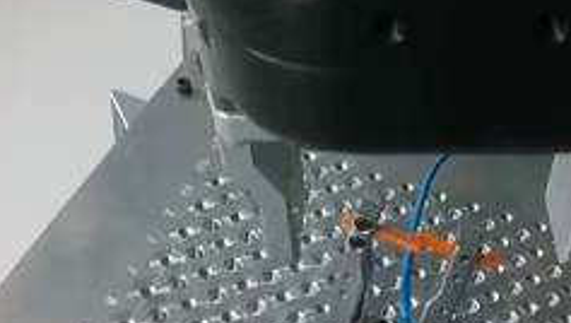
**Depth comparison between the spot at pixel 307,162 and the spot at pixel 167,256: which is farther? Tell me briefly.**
It's the spot at pixel 307,162.

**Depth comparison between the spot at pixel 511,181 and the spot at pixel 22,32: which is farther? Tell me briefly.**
It's the spot at pixel 22,32.

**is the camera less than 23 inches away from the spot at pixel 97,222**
Yes

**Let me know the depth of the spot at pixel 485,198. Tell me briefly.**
It's 16.3 inches away.

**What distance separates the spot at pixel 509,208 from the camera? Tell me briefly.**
The camera is 16.2 inches from the spot at pixel 509,208.

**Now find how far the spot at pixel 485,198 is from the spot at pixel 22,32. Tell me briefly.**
Roughly 57.6 inches.

